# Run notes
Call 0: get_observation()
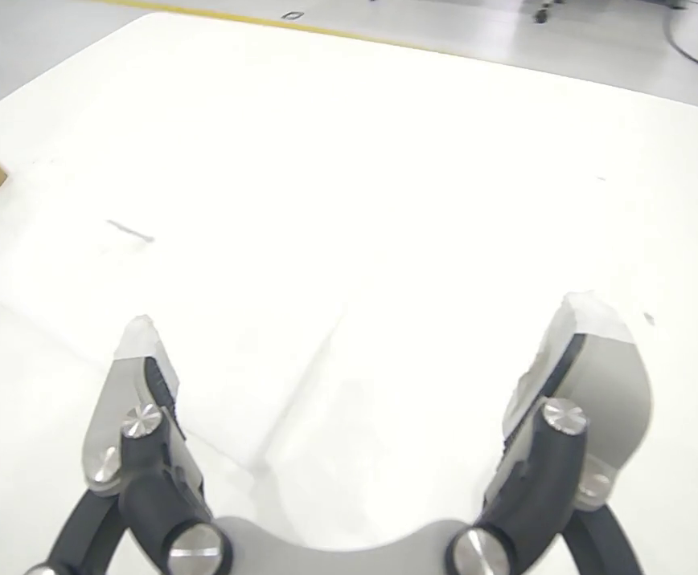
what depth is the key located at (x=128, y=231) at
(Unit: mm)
about 313 millimetres
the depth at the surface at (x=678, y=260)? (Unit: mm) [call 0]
about 259 millimetres
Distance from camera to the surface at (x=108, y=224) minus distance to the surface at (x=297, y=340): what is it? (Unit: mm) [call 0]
about 76 millimetres
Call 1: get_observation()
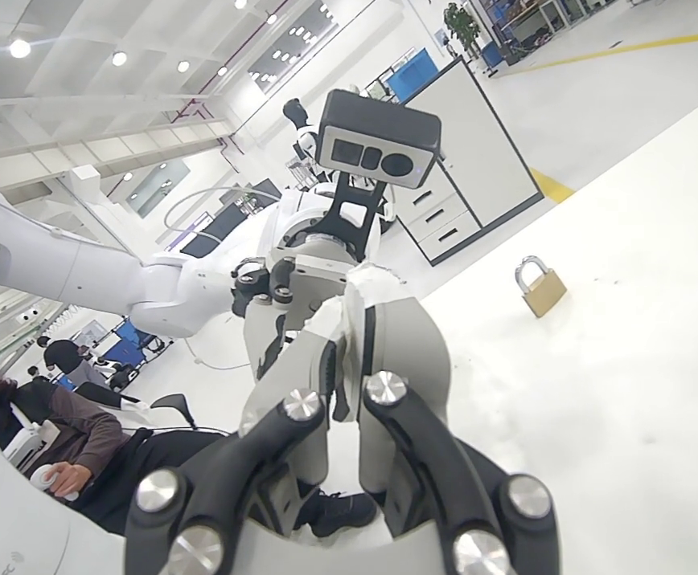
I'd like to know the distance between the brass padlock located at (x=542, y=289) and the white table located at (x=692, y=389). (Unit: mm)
about 175 millimetres
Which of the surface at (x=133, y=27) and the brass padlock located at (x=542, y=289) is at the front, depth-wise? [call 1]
the brass padlock located at (x=542, y=289)
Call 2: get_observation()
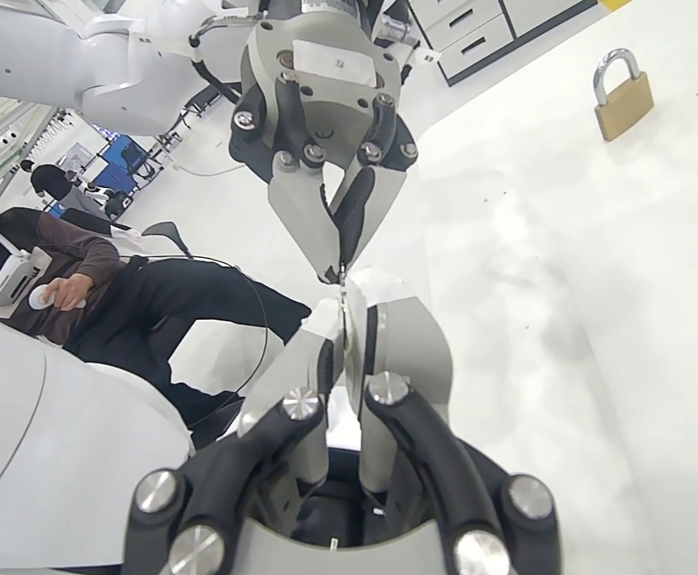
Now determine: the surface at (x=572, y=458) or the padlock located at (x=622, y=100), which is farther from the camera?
the padlock located at (x=622, y=100)
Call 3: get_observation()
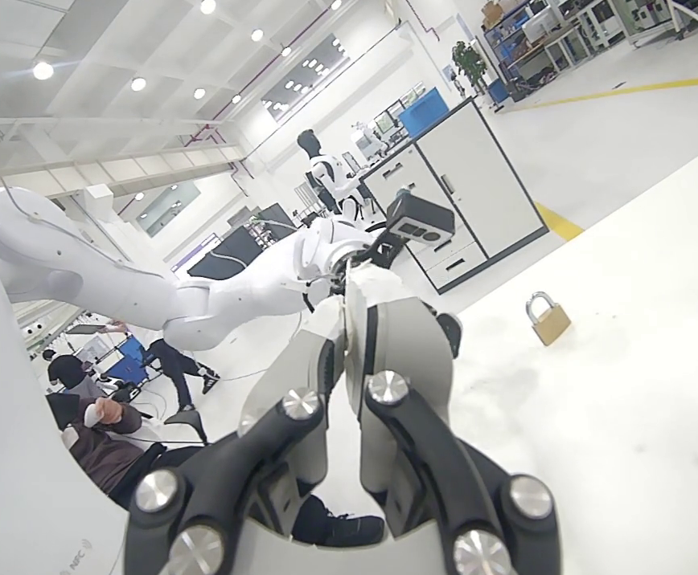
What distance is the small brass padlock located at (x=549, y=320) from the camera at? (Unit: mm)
about 481 millimetres
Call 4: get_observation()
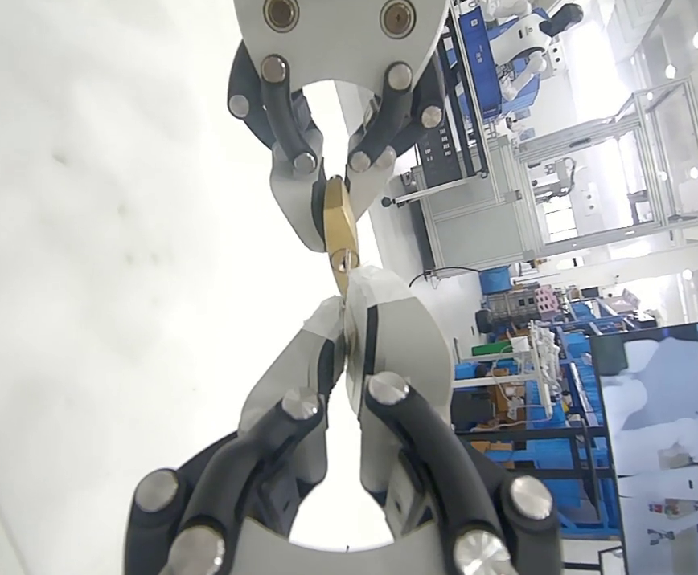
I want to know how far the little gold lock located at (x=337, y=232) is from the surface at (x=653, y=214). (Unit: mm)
about 3374 millimetres
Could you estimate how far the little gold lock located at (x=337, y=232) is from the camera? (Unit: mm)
about 156 millimetres
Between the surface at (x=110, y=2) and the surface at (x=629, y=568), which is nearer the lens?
the surface at (x=110, y=2)
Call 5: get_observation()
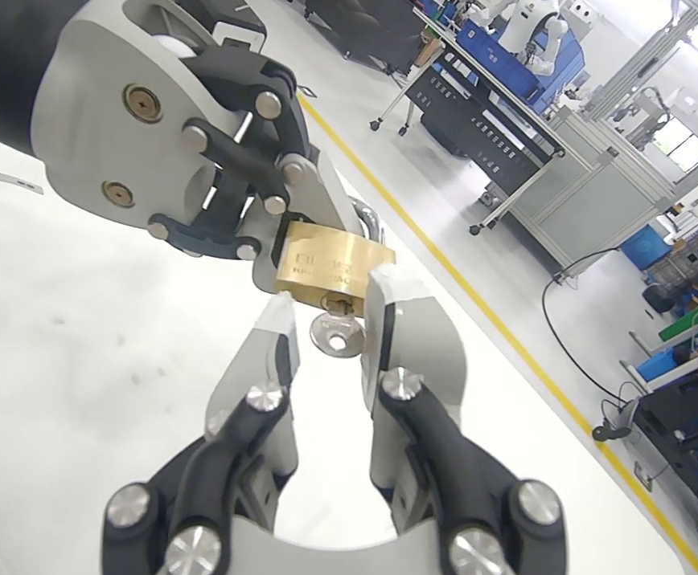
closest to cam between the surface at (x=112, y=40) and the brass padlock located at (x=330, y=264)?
the surface at (x=112, y=40)
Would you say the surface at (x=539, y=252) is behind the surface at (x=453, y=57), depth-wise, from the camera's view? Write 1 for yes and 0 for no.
1
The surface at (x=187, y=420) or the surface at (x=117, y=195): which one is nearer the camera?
the surface at (x=117, y=195)
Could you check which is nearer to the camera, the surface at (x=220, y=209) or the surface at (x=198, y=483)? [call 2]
the surface at (x=198, y=483)
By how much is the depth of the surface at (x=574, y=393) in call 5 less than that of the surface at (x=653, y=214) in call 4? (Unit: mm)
763 millimetres
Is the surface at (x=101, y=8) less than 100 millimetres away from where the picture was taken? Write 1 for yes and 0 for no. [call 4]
0
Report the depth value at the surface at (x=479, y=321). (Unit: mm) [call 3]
about 626 millimetres
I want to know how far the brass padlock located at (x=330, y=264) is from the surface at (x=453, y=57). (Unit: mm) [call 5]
about 2973 millimetres
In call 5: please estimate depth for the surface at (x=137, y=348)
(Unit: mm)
about 253 millimetres
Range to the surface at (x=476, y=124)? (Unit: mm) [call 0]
about 356 millimetres
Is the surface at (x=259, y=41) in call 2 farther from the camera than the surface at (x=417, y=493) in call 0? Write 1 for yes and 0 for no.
0
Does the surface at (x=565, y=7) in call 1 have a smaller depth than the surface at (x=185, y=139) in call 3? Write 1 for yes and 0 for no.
1
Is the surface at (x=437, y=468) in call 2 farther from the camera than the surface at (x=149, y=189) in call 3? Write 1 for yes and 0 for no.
0
